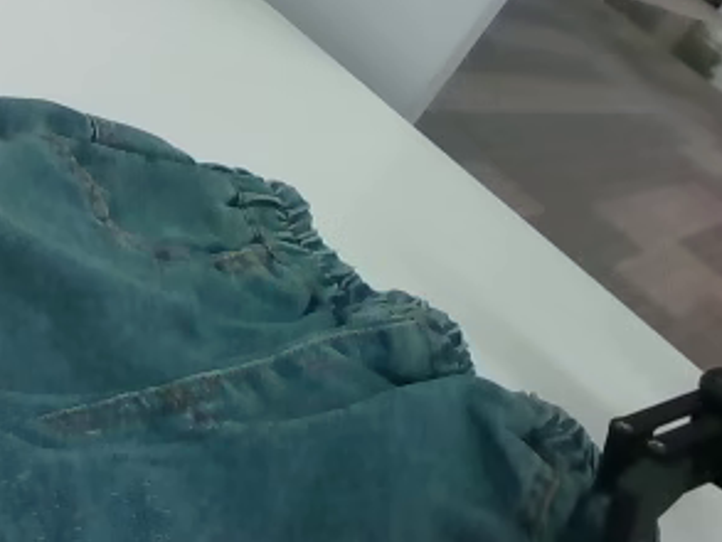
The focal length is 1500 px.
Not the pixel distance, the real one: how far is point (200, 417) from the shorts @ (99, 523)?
Somewhere around 74 mm.

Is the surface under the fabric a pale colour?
Yes, it's whitish.

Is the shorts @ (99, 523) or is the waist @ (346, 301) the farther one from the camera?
The waist is further away.

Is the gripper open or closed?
It can't be told, because only part of the gripper is in view.

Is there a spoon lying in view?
No, there is no spoon in view.

